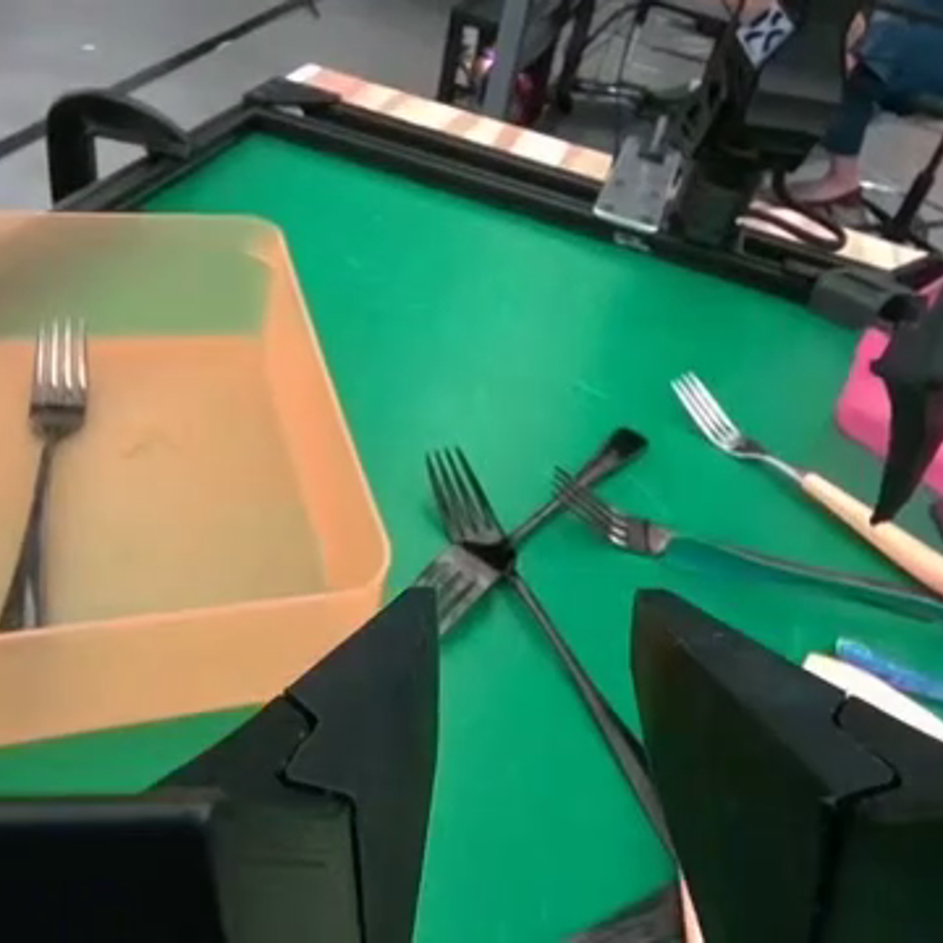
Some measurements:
Q: Which way across the photo must the dark fork at pixel (459, 496) be dragged so that it reaches the amber plastic tray at pixel (216, 522)? Answer right or left.
A: left
Q: Horizontally in the photo, is the path from the grey fork at pixel (64, 344) to the dark fork at pixel (459, 496) to the right or to the left?
A: right
Q: To get the amber plastic tray at pixel (216, 522) onto the grey fork at pixel (64, 344), is the required image direction down or up?
A: up
Q: Considering only the image's vertical axis, to reach the dark fork at pixel (459, 496), which way does the grey fork at pixel (64, 344) need to move?
A: down
